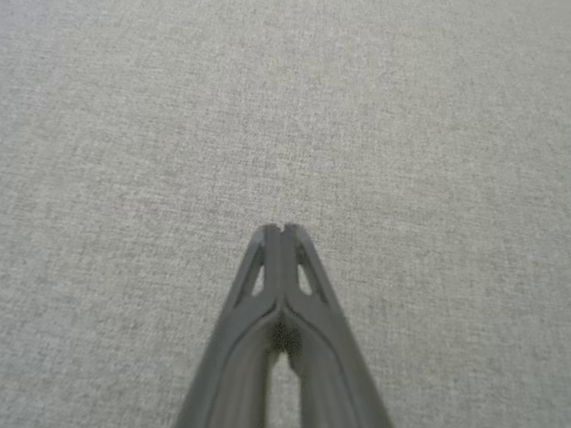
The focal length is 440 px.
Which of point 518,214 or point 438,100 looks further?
point 438,100

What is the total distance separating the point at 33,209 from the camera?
145 mm

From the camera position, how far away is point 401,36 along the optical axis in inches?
9.25

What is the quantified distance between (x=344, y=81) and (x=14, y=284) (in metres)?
0.154

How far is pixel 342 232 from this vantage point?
0.158 m

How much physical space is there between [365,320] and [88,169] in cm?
10.9

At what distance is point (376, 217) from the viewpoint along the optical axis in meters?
0.163

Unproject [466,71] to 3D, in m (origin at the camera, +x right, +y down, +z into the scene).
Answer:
(0.092, -0.072, 0.223)

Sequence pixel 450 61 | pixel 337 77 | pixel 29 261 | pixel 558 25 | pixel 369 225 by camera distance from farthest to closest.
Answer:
pixel 558 25, pixel 450 61, pixel 337 77, pixel 369 225, pixel 29 261

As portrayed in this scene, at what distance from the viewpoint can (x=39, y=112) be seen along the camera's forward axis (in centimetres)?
16.8

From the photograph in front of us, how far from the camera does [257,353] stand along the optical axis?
7.1cm

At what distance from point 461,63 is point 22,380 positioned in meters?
0.232

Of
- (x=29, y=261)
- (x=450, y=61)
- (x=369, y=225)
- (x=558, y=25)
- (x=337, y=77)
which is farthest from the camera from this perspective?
(x=558, y=25)

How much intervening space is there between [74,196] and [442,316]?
0.130m

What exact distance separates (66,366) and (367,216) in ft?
0.353

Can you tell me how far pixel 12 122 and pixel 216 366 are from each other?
146 millimetres

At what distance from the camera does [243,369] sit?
0.222ft

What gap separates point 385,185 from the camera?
0.564 ft

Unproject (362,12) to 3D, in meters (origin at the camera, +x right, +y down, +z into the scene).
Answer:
(0.043, -0.114, 0.246)

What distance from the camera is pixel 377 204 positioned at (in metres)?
0.167

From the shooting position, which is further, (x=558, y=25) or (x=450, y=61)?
(x=558, y=25)

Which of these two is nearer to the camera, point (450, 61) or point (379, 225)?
point (379, 225)

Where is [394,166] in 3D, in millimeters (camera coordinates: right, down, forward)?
(44, -19, 178)
